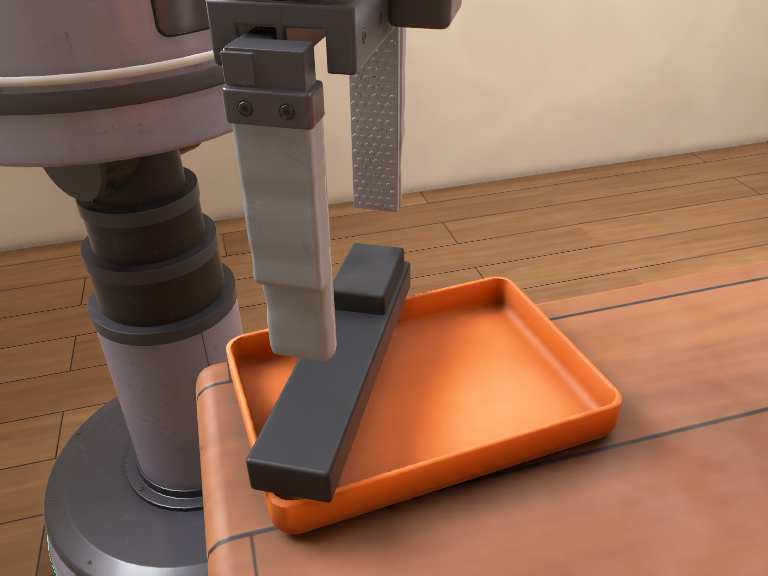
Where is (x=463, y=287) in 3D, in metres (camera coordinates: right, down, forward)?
(0.047, 0.000, 0.400)

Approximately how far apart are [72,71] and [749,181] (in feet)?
7.28

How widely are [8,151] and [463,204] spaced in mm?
1690

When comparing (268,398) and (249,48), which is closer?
(249,48)

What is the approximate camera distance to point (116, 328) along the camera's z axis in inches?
28.29

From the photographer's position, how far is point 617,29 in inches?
81.41

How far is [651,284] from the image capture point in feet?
1.43

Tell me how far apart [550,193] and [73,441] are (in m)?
1.62

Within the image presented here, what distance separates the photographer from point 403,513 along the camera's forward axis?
0.29m

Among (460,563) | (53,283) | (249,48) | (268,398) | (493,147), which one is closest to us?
(249,48)

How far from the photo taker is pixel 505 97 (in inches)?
82.25

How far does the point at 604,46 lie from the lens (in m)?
2.09

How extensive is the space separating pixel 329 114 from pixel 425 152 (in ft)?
1.09

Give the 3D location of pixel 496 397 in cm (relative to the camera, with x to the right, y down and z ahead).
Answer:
(5.8, 5.6, 34.8)

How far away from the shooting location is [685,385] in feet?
1.17

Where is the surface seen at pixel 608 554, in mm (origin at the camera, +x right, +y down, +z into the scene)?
(91, 108, 275)

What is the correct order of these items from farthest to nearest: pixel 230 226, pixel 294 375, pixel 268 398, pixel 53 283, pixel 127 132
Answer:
pixel 230 226
pixel 53 283
pixel 127 132
pixel 268 398
pixel 294 375

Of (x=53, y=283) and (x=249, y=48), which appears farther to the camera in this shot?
(x=53, y=283)

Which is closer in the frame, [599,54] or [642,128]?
[599,54]

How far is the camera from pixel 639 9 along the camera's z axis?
6.732ft

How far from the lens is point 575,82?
2.13 metres

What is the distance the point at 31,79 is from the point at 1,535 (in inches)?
37.65

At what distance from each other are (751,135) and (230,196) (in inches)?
72.16
